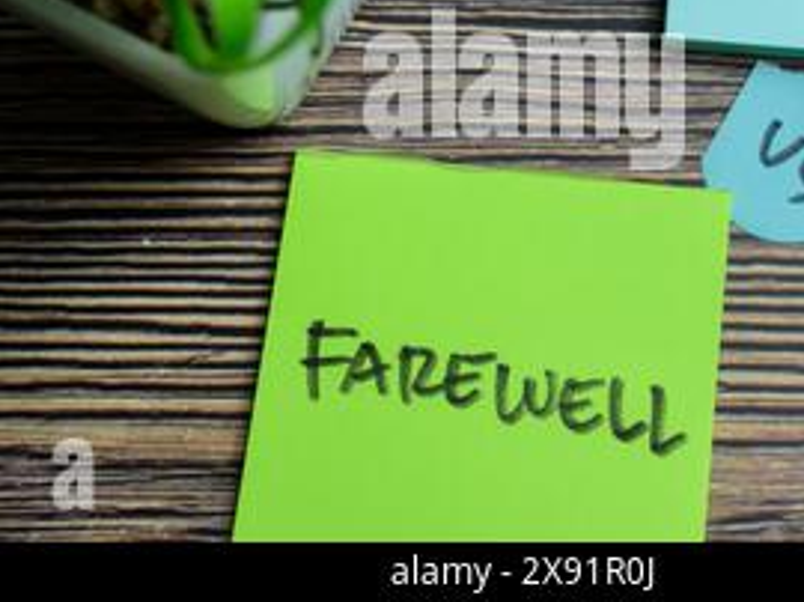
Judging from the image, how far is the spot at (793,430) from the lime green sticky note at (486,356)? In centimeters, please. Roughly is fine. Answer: Around 5 cm
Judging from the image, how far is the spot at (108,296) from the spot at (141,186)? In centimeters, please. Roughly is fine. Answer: Around 2 cm
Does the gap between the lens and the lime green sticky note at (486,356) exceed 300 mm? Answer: Yep
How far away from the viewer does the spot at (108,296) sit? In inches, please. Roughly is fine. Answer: Around 16 in
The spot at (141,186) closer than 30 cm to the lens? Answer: Nope
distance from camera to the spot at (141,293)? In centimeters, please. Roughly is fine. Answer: Around 41 cm
